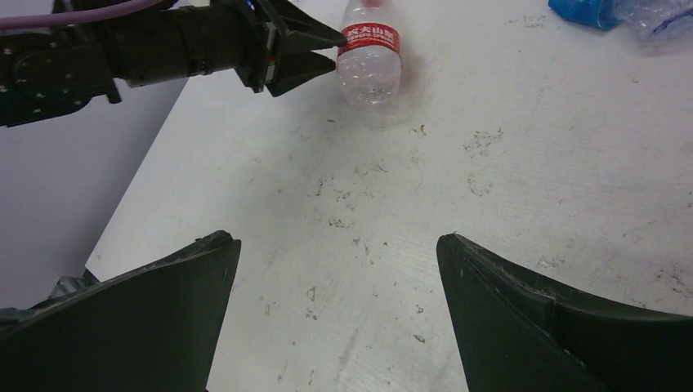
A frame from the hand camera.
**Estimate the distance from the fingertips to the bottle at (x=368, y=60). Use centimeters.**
Approximately 26.5 cm.

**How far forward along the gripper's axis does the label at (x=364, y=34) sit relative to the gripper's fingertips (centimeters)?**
Approximately 28.7 cm.

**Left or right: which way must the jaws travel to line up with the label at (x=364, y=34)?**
Right.

